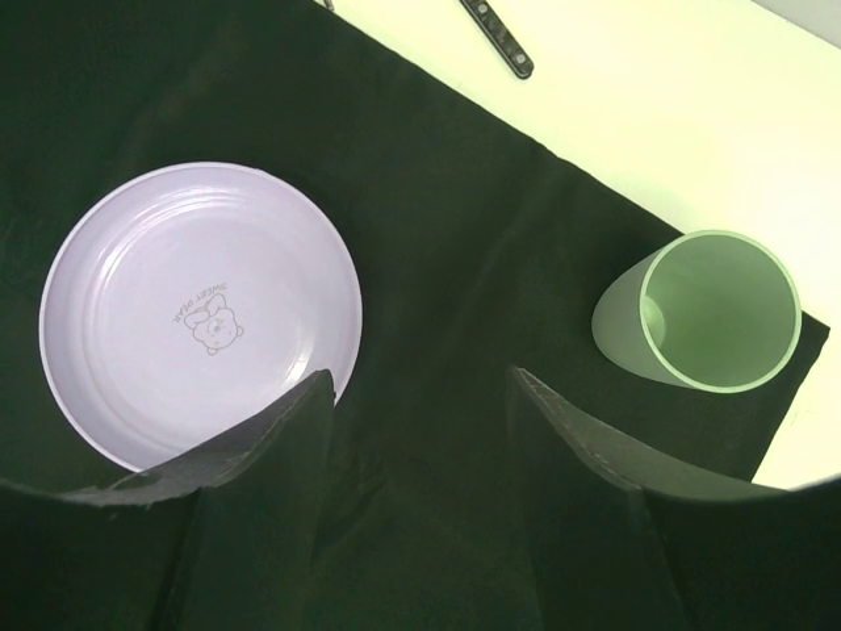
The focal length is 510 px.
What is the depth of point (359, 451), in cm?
33.0
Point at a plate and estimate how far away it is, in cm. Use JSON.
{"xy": [203, 288], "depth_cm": 33.8}
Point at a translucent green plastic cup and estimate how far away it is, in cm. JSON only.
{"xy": [702, 316], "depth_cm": 30.9}
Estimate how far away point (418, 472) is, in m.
0.329
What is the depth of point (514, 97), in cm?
35.8
